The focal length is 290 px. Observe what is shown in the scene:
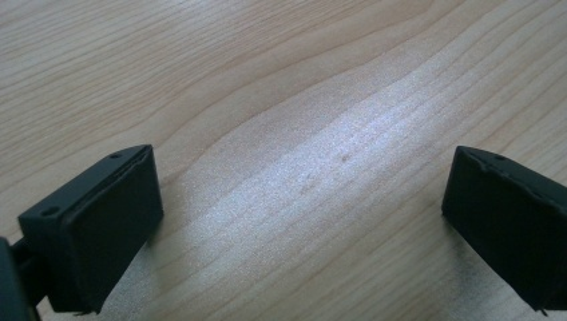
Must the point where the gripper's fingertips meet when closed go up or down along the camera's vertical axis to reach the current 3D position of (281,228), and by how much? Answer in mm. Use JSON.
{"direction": "down", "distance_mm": 27}

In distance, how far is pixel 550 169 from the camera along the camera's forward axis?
0.105 meters

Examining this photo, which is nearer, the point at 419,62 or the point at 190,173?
the point at 190,173

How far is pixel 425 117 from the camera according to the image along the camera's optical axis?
0.113m

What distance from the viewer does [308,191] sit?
0.100 metres

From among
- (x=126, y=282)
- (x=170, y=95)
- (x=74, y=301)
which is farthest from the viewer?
(x=170, y=95)

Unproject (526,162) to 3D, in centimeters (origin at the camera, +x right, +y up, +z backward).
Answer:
(8.9, -0.1, -10.6)

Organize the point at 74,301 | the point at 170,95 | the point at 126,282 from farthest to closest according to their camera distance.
the point at 170,95 > the point at 126,282 > the point at 74,301

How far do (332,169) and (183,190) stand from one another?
5.2 centimetres

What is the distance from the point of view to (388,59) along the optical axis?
0.123m

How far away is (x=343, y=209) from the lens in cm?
9.8

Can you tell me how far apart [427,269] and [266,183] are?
58 mm

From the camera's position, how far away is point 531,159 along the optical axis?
0.348ft

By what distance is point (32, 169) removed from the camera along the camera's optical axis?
0.335ft

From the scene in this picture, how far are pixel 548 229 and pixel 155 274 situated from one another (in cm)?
10.0

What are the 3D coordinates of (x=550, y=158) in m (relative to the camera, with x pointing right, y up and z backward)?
(0.098, 0.001, -0.106)

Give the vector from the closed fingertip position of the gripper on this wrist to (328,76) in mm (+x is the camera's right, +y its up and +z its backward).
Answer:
(14, 30, -12)

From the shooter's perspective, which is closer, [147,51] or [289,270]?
[289,270]

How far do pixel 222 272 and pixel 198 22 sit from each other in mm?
107

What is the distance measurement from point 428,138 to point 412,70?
3.2 centimetres

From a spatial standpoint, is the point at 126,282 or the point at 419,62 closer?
the point at 126,282

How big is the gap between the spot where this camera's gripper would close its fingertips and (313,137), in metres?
0.008

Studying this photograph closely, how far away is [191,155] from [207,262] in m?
0.038

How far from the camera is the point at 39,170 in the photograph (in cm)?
10.2

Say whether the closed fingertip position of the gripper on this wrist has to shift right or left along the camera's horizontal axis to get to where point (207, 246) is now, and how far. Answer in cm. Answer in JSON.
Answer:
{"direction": "left", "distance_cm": 2.9}

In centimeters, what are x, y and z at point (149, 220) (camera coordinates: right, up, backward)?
(-3.7, -1.6, -7.9)

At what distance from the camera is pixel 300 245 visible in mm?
93
